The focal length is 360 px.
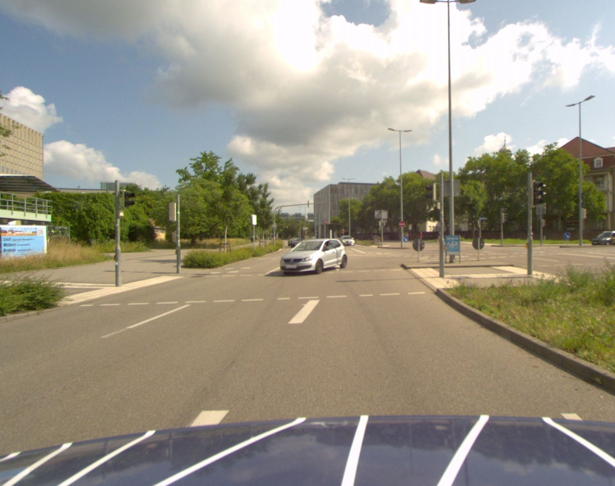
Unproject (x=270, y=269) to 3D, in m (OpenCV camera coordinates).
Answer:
(-1.64, 1.36, 18.62)

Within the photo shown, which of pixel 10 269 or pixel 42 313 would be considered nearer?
pixel 42 313

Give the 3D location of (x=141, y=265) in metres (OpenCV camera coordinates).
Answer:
(-8.84, 1.20, 21.48)

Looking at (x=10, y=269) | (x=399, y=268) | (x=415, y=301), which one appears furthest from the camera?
(x=10, y=269)

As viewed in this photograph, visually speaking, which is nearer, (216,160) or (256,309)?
(256,309)

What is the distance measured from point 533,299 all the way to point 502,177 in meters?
74.7

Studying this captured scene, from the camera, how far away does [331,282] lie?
41.2ft

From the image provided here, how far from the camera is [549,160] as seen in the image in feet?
195

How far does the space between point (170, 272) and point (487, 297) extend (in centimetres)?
1512

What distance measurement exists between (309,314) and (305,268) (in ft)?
20.8

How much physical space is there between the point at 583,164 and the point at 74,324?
75.6 metres

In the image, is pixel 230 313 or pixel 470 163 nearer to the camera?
pixel 230 313

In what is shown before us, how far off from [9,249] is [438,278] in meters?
20.0

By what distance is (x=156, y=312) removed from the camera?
29.7 feet

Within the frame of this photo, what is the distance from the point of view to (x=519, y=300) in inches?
276

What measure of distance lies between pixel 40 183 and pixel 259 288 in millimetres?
64006

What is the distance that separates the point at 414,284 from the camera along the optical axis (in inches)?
428

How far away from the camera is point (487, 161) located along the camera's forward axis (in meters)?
67.3

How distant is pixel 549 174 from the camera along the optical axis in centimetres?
5895

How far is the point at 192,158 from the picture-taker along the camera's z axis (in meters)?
60.0

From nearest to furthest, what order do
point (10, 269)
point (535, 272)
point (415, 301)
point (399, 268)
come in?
point (415, 301) → point (535, 272) → point (399, 268) → point (10, 269)

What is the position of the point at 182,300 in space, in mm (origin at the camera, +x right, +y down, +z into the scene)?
(-3323, 1595, 10630)

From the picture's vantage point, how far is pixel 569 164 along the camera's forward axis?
5725 cm
